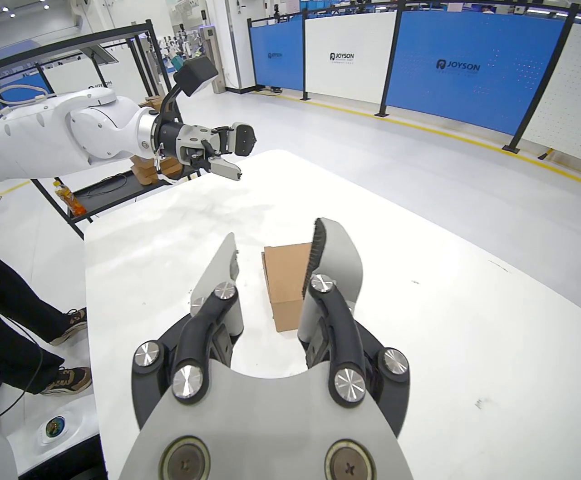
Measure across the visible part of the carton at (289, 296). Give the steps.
True span ~ 11.1 cm
Endpoints: (285, 245), (293, 329)
Span in pixels = sqrt((293 - 285)**2 + (329 - 245)**2) = 84 px
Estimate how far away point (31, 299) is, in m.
0.814
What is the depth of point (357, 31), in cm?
238.6
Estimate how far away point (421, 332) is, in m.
0.276
